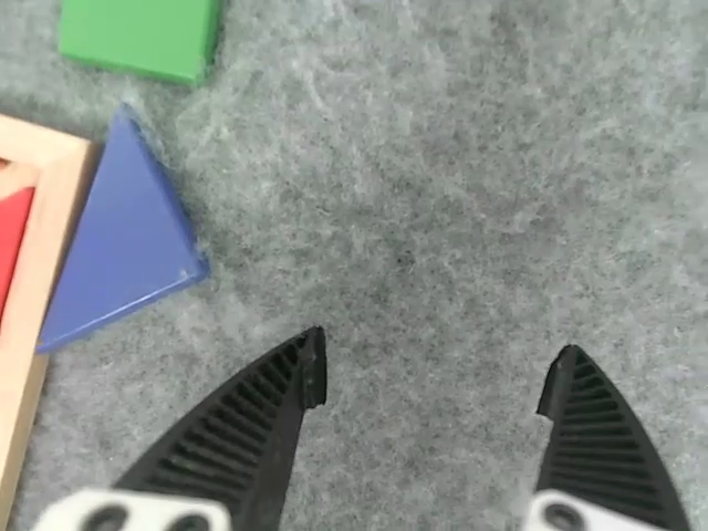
Prompt: Estimate the camera's range to the point at (382, 325).
Response: The distance between the camera and the point at (382, 325) comes out to 147 mm.

Prompt: 300 mm — is the point at (320, 426) closer than that to the camera? (Y/N)
Response: Y

Prompt: Estimate the distance from the camera to the point at (383, 113).
Response: The depth of the point at (383, 113) is 143 mm.

